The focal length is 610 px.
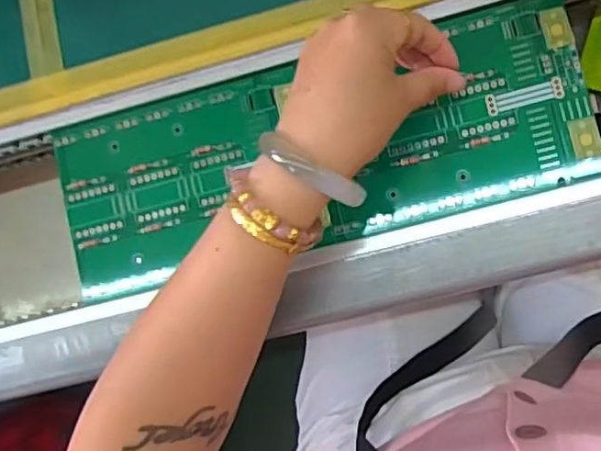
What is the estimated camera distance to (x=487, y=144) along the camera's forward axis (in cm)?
37.4

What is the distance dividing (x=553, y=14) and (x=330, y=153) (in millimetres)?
184

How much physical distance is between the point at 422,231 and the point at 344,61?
13.0cm

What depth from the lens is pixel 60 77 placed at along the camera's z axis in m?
0.442

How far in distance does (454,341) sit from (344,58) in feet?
1.020

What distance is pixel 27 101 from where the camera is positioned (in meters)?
0.467

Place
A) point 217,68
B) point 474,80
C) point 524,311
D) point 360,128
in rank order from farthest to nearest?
point 524,311 > point 217,68 > point 474,80 > point 360,128

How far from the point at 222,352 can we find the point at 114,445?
71 mm

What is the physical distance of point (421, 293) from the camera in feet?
1.216

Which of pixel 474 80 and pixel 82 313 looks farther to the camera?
pixel 82 313

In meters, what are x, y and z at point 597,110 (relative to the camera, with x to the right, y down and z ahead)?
(0.220, -0.085, 0.421)

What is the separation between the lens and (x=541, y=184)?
364mm

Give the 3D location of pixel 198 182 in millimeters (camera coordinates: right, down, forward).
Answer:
(-66, -30, 426)

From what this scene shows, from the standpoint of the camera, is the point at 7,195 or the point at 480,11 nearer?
the point at 480,11

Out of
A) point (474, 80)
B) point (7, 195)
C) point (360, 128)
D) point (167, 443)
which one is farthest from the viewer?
point (7, 195)

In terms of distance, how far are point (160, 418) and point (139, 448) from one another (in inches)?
0.70

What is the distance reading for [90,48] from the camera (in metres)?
0.440

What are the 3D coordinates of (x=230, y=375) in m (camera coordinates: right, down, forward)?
(-0.037, 0.083, 0.351)

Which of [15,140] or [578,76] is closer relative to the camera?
[578,76]

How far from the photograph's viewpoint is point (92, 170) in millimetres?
448

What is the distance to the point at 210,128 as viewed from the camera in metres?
0.425

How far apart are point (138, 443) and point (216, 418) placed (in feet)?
0.135

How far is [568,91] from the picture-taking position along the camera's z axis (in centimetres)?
36.1
